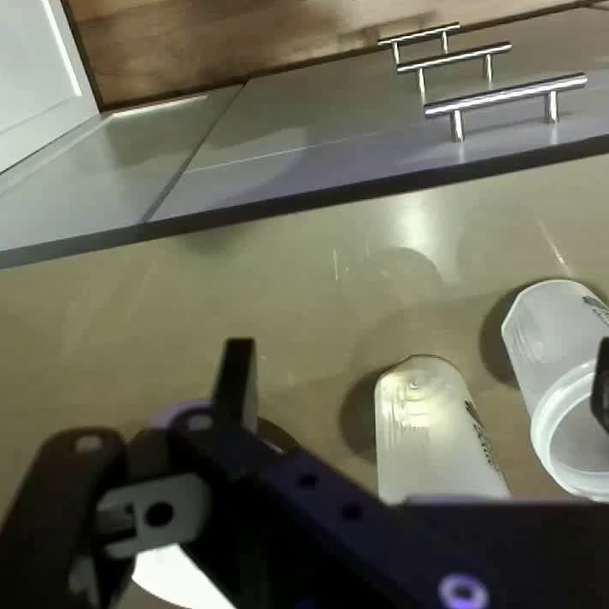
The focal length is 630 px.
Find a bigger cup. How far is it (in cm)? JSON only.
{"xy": [433, 421], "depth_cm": 40.3}
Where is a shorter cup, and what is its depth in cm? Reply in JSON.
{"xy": [559, 352], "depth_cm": 36.5}
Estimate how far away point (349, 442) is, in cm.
51.3
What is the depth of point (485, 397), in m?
0.49
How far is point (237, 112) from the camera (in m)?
0.88
